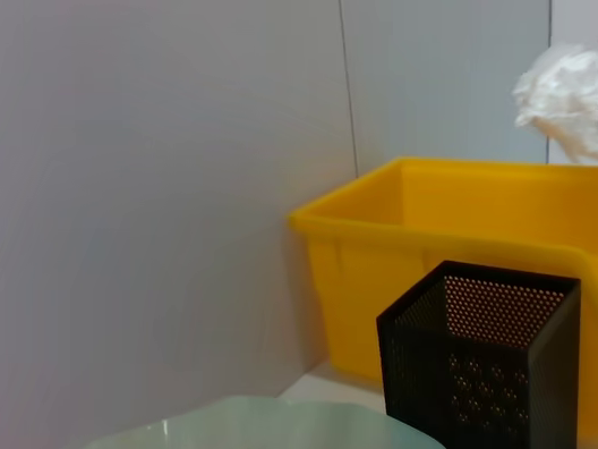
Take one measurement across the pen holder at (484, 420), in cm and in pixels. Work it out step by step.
Real size ≈ 9.7 cm
Opposite edges: (386, 400), (577, 404)
Size in the image = sqrt((577 - 386)^2 + (404 - 400)^2) = 191 px
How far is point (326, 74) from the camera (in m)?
0.456
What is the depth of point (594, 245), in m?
0.456
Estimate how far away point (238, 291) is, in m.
0.414
